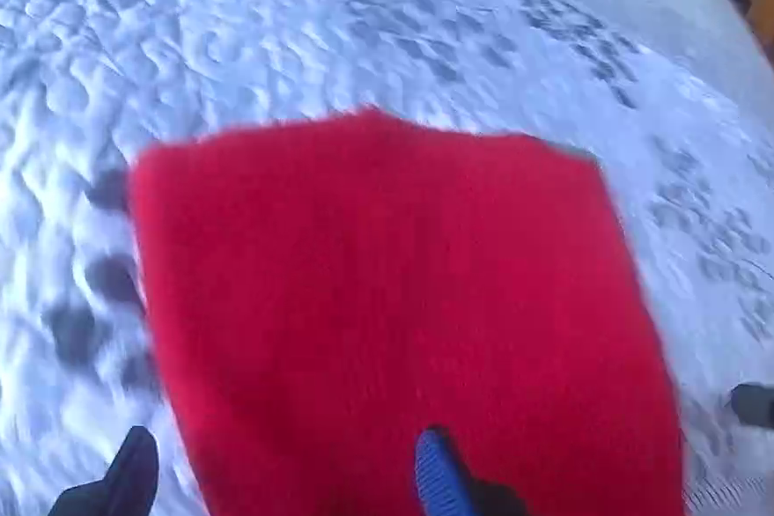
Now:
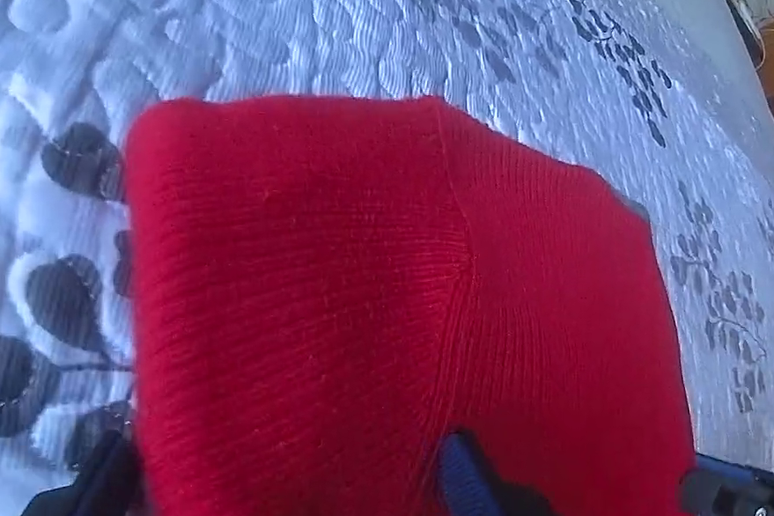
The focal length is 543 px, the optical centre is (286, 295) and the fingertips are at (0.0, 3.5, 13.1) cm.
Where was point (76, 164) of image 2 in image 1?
[109, 195]
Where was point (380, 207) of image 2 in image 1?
[330, 207]
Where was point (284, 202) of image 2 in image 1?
[253, 212]
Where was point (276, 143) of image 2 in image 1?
[238, 166]
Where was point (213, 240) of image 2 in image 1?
[198, 250]
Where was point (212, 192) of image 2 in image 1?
[193, 212]
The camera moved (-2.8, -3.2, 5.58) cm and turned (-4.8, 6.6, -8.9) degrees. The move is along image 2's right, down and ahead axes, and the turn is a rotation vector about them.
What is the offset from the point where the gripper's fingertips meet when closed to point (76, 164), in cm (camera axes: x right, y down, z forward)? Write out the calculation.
Same point in image 1: (109, 195)
Lens distortion: large, but it mostly cancels out here
Corrected for the turn = (109, 195) rotated by (4.8, -6.6, 8.9) degrees = (55, 108)
Parallax in y = 108 - 164 = -56 px
Pixels from centre = 108 - 295 = -187 px
Depth = (focal length * move down - pixels from centre * move ahead) / parallax = (543 * (-3.2) - (-187) * 5.58) / (-56) = (-1737.6 - (-1043.46)) / (-56) = -694.14 / (-56) = 12.4 cm
Right of the camera ≈ -5.2 cm
Down from the camera ≈ -3.3 cm
Offset = (right, down, depth) - fingertips = (-5.2, -3.3, 12.4) - (0.0, 3.5, 13.1) = (-5.2, -6.8, -0.7) cm
Would closing now pinch that exact spot? no
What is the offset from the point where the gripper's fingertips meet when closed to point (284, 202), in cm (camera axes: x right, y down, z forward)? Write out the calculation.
Same point in image 1: (253, 212)
Lens distortion: small
Corrected for the turn = (253, 212) rotated by (4.8, -6.6, 8.9) degrees = (206, 154)
Parallax in x = 206 - 284 = -78 px
Pixels from centre = 206 - 286 = -80 px
Depth = (focal length * move right - pixels from centre * move ahead) / parallax = (543 * (-2.8) - (-80) * 5.58) / (-78) = (-1520.4 - (-446.4)) / (-78) = -1074 / (-78) = 13.8 cm
Right of the camera = (x - centre x) * depth / focal length = (284 - 286) * 13.8 / 543 = -0.1 cm
Down from the camera = (y - centre y) * depth / focal length = (202 - 295) * 13.8 / 543 = -2.4 cm
Offset = (right, down, depth) - fingertips = (-0.1, -2.4, 13.8) - (0.0, 3.5, 13.1) = (-0.1, -5.9, 0.7) cm
Would closing now pinch that exact spot? no
